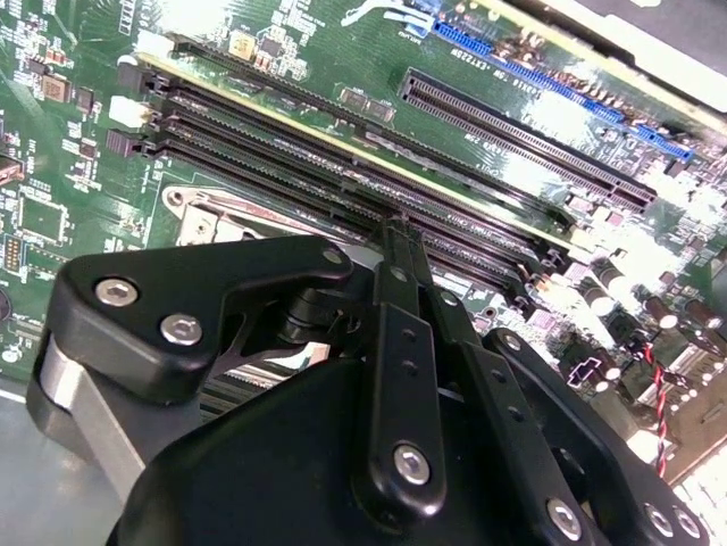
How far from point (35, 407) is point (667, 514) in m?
0.12

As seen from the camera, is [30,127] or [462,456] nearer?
[462,456]

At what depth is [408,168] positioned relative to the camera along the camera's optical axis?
0.425 feet

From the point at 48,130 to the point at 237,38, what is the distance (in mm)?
74

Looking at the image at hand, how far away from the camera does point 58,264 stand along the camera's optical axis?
0.17 metres

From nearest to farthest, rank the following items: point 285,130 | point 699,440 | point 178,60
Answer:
point 178,60 < point 285,130 < point 699,440

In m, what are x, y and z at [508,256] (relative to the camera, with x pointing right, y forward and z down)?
(0.053, 0.162, -0.005)

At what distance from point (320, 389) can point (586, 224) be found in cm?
12.3

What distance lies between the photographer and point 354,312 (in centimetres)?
11.2

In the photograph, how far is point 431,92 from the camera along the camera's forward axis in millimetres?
131

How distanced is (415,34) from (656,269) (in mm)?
122

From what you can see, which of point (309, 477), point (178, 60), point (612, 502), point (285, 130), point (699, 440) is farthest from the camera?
point (699, 440)

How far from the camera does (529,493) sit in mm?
68

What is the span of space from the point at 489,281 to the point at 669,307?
75 mm

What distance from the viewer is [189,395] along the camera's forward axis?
74mm

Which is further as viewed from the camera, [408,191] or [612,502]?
[408,191]

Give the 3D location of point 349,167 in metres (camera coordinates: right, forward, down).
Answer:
(-0.004, 0.150, -0.034)

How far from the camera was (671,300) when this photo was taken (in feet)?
0.57

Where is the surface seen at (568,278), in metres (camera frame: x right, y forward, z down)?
(0.069, 0.150, 0.003)

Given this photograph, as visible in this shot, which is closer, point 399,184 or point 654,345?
point 399,184

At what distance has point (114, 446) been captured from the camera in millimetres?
69

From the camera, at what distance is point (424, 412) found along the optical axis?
0.07m

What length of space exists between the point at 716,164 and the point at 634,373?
86 mm
